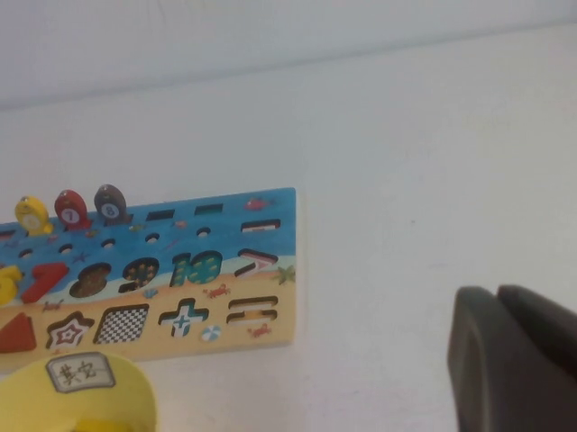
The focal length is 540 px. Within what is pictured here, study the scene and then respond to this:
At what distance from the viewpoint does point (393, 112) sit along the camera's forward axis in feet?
1.879

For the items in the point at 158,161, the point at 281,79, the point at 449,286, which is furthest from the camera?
the point at 281,79

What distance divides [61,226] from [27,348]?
0.479 feet

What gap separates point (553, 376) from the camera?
0.078 m

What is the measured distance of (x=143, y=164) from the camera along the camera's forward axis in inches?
22.95

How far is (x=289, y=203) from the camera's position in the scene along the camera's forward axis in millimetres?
470

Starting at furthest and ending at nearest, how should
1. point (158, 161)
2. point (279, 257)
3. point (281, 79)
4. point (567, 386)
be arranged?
point (281, 79)
point (158, 161)
point (279, 257)
point (567, 386)

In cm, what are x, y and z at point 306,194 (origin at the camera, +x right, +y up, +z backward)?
(2.3, 2.5, -48.1)

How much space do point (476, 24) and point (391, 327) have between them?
19.05 inches

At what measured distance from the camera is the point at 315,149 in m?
0.540

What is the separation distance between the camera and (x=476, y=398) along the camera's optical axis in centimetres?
10.0

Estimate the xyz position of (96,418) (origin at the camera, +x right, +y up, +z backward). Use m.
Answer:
(-0.108, -0.115, -0.321)

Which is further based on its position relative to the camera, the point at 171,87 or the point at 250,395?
the point at 171,87

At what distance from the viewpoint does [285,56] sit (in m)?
0.703

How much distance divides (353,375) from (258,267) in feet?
0.399

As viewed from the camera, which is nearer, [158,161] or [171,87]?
[158,161]

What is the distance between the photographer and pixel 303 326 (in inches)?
14.19

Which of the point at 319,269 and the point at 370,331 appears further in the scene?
the point at 319,269

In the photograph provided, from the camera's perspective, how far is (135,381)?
0.993 ft

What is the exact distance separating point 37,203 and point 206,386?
250mm

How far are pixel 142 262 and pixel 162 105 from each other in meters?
0.317

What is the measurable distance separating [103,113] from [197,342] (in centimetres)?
44.8

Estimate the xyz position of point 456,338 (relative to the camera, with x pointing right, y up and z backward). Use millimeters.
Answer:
(37, -25, -116)
